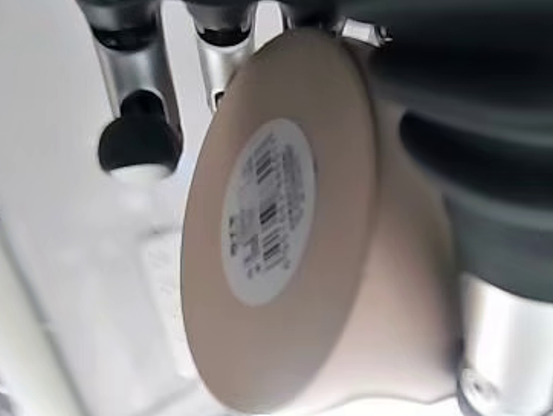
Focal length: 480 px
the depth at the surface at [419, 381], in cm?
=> approx. 8.6 centimetres
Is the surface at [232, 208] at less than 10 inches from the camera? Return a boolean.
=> true
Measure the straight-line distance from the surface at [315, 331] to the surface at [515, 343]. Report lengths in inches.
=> approx. 1.3 inches
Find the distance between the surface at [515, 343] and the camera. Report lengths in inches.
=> approx. 3.0 inches
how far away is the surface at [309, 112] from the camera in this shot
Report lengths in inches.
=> approx. 3.8 inches
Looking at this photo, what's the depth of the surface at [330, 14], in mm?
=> approx. 112 millimetres
